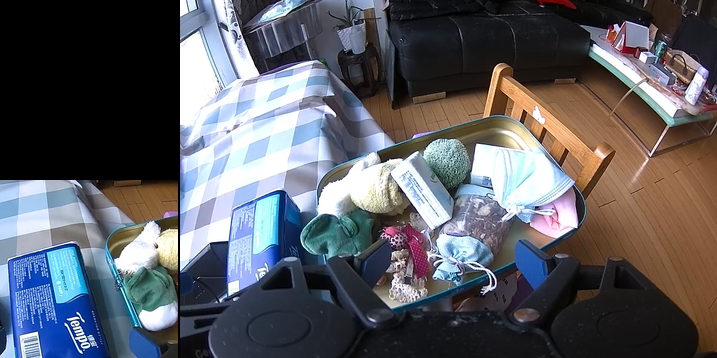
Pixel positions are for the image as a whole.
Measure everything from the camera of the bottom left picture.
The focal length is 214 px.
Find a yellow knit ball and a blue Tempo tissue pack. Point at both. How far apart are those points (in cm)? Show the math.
Yellow knit ball: at (175, 249), depth ≈ 23.0 cm
Blue Tempo tissue pack: at (58, 311), depth ≈ 22.2 cm
Offset across the image ≈ 15.4 cm
Depth offset = 23.0 − 22.2 = 0.8 cm
Total distance = √(offset across the image² + depth offset²) = √(15.4² + 0.8²) = 15.4 cm
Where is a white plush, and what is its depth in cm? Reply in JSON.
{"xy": [138, 253], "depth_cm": 24.5}
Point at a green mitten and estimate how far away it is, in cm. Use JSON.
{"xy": [149, 288], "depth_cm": 21.3}
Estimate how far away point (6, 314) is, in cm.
29.6
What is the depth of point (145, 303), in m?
0.22
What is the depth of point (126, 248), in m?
0.26
